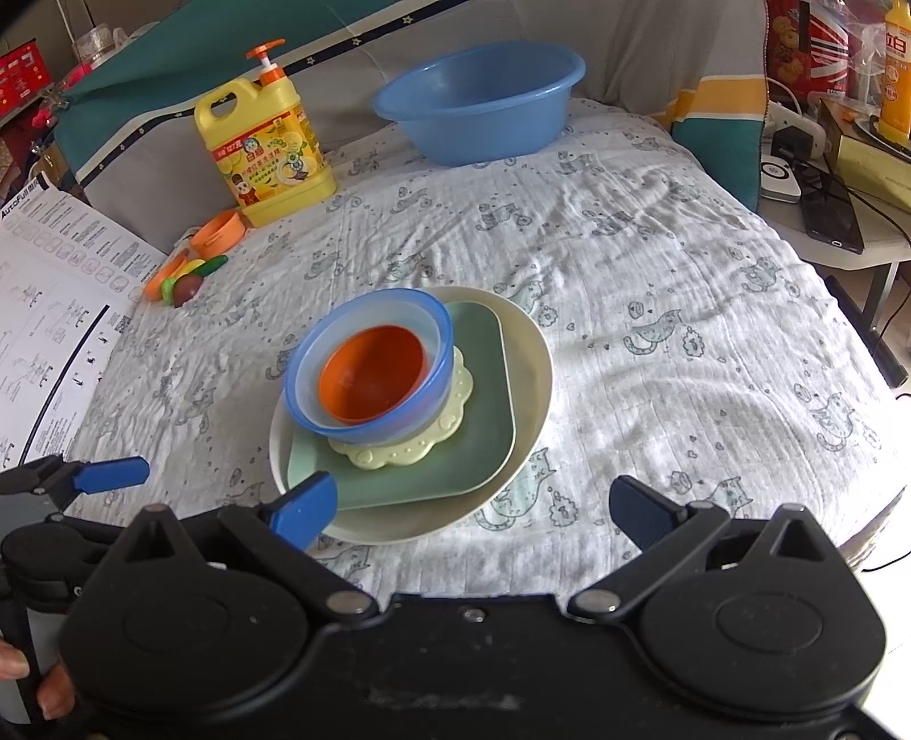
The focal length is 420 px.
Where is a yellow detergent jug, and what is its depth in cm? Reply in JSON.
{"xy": [263, 145], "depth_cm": 44.9}
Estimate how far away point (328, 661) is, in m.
0.043
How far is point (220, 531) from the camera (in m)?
0.072
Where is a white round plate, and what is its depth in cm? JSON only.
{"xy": [377, 525], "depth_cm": 20.3}
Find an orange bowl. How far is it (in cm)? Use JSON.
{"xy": [377, 368], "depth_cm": 24.5}
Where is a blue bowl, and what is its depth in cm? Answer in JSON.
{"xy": [463, 116], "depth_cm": 38.3}
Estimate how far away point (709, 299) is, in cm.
25.5
